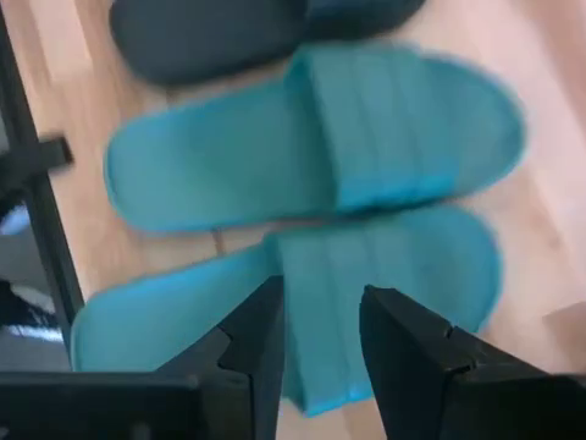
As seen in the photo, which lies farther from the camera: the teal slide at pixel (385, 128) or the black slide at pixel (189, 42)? The black slide.
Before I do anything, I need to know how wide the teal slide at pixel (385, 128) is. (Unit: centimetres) About 9.6cm.
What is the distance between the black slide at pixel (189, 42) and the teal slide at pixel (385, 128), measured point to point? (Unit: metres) About 0.144m.
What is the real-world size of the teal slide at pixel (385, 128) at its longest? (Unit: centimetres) About 25.8cm.
